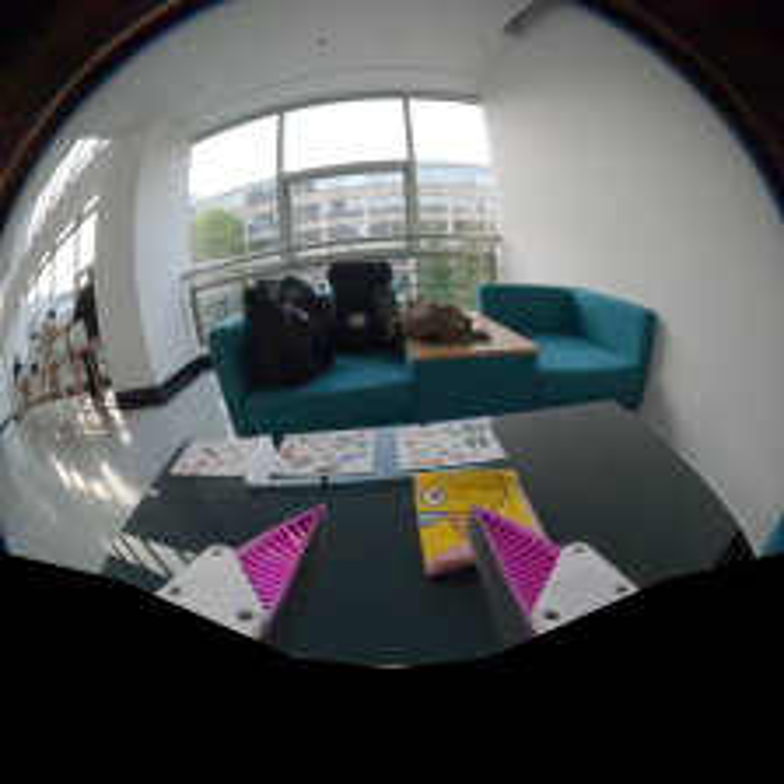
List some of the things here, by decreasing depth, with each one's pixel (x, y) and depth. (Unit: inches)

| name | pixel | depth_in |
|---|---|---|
| black backpack | [362, 299] | 52.5 |
| teal sofa | [593, 344] | 51.7 |
| wooden side table | [491, 376] | 39.8 |
| teal sofa | [358, 390] | 39.6 |
| black backpack | [288, 320] | 38.2 |
| white sticker sheet | [337, 449] | 24.9 |
| white sticker sheet | [435, 446] | 24.5 |
| white sticker sheet | [229, 456] | 24.2 |
| yellow cartoon notebook | [442, 498] | 17.6 |

